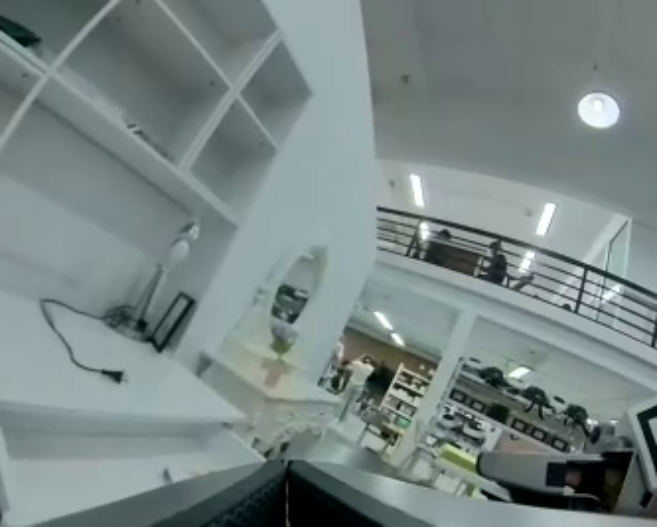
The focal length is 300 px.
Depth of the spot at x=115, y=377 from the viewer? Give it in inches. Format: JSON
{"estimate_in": 18.7}

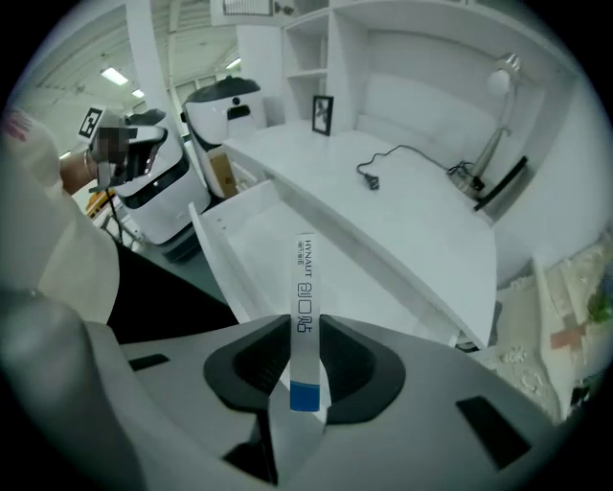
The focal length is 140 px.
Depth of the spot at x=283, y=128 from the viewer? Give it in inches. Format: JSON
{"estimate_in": 22.3}

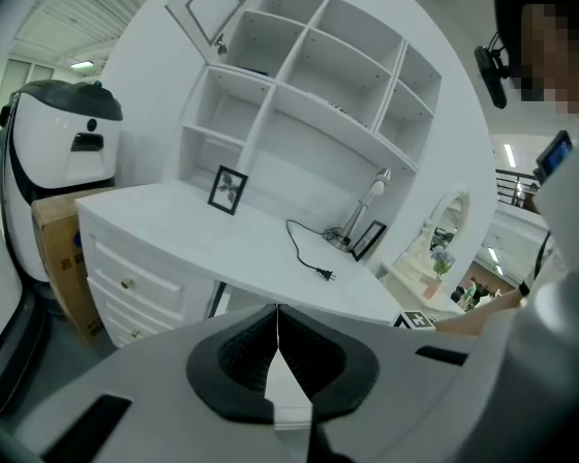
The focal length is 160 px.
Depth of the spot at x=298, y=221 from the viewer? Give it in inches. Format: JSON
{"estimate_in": 34.1}

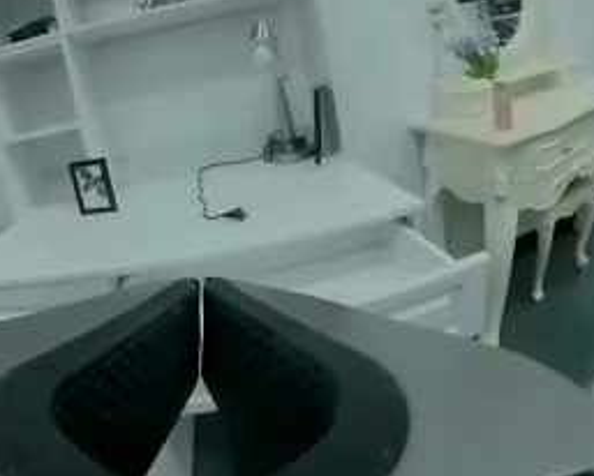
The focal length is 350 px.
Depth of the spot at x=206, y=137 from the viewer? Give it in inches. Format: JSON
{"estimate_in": 43.2}

